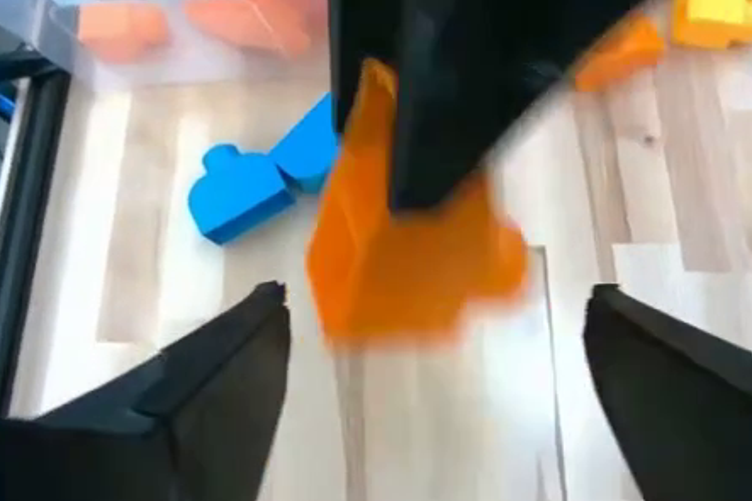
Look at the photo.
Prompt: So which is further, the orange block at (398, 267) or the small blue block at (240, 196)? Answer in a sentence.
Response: When the orange block at (398, 267) and the small blue block at (240, 196) are compared by camera distance, the farther is the small blue block.

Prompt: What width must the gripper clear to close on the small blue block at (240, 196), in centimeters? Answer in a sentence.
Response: The small blue block at (240, 196) measures 6.2 cm across.

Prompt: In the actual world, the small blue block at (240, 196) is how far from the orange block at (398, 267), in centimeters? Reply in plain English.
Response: Straight-line distance, the small blue block at (240, 196) to the orange block at (398, 267): 27.7 cm.

